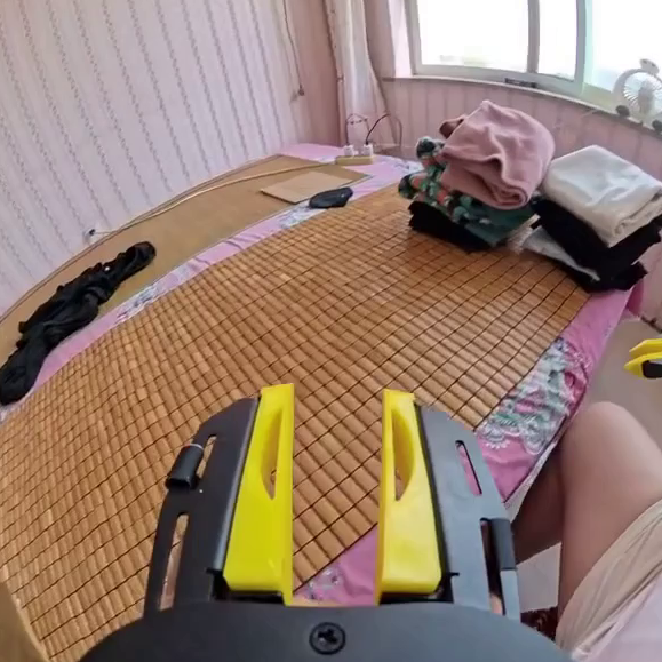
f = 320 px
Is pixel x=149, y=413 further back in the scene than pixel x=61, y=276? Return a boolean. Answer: false
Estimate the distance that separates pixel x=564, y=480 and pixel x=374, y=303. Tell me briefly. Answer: Straight line: 0.541 m.
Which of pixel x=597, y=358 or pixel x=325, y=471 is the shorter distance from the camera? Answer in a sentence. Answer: Pixel x=325, y=471 is the nearer one.
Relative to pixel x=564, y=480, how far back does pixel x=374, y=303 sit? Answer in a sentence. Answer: Pixel x=374, y=303 is 0.351 m farther back.
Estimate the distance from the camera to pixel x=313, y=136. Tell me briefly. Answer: 2.268 m from the camera.
